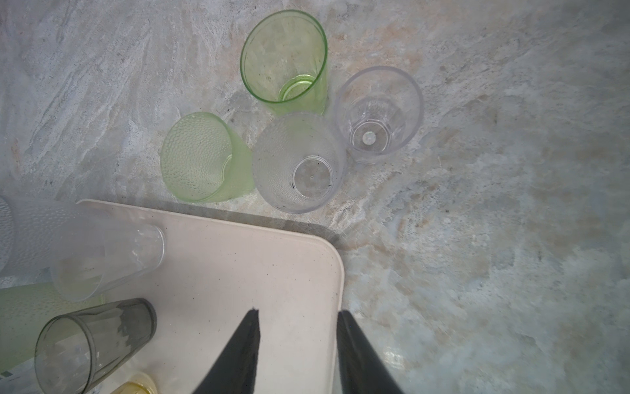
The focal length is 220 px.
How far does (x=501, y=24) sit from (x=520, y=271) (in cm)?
21.7

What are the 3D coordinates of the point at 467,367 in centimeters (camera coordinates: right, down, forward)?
(15.2, 14.4, 19.8)

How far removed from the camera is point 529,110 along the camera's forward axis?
0.661 ft

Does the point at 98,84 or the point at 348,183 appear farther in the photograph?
the point at 98,84

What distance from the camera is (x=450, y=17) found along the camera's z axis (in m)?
0.224

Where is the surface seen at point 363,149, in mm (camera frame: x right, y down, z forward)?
(67, -46, 229)

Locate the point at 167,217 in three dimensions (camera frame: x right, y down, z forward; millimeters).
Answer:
(-166, 25, 281)

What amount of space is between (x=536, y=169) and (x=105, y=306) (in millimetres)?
446

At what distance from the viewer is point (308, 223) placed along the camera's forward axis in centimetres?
24.3

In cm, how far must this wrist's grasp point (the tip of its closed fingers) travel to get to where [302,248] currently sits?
14.4

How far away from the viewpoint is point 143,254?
247mm

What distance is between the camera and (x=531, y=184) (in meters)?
0.197

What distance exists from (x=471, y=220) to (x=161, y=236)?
0.342m

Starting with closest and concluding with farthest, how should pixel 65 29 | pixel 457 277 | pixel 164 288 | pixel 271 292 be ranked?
pixel 457 277 < pixel 271 292 < pixel 164 288 < pixel 65 29

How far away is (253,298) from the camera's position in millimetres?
247

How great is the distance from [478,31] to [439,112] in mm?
81

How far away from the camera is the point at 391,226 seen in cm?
22.2

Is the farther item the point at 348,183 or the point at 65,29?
the point at 65,29

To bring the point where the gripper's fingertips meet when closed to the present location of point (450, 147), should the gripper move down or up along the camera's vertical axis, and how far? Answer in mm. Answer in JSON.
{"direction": "up", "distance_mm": 96}

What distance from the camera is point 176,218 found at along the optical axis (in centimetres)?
27.9

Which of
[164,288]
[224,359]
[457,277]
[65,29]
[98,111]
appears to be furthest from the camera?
[65,29]

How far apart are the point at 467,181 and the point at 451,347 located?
0.145 metres

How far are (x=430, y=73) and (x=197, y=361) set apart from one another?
393mm

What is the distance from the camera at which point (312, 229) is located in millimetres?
241

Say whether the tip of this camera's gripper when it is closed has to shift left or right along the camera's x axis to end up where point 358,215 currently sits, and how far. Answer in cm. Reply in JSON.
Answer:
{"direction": "right", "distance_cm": 6.3}

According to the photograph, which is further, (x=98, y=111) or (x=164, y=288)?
(x=98, y=111)

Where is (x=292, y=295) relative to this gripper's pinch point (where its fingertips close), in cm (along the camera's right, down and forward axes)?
(-0.6, 4.9, 14.3)
